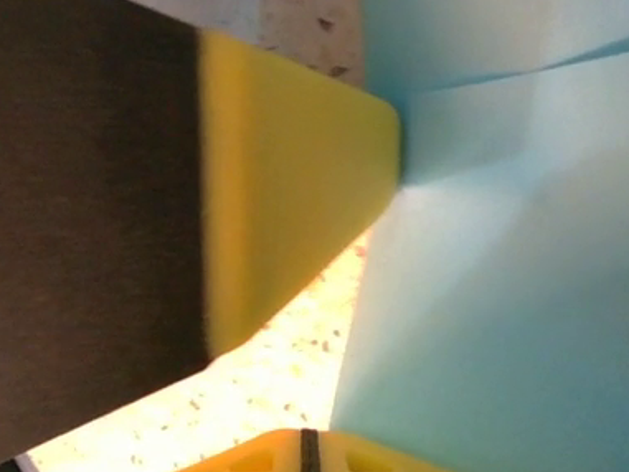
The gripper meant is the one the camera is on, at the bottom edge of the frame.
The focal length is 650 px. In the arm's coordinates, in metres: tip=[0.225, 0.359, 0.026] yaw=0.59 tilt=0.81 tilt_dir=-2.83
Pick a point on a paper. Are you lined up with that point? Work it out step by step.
Paper: pixel (596, 283)
Spot straight below the gripper: (394, 411)
Offset right in the image ~ 0.029 m
Offset up in the image ~ 0.030 m
Image right, in the arm's axes = (cos(yaw), sin(yaw)) = (cos(0.59), sin(0.59)) = (0.831, 0.556)
Image up, in the arm's axes = (-sin(yaw), cos(yaw)) = (-0.556, 0.831)
Move = offset right * image right + offset up * image up = 0.029 * (0.831, 0.556) + 0.030 * (-0.556, 0.831) = (0.007, 0.041) m
New position = tip + move = (0.225, 0.359) + (0.007, 0.041) = (0.232, 0.400) m
Length of the move = sqrt(0.007**2 + 0.041**2) = 0.042 m
Lined up (within 0.02 m)? 0.042 >= 0.02, so no
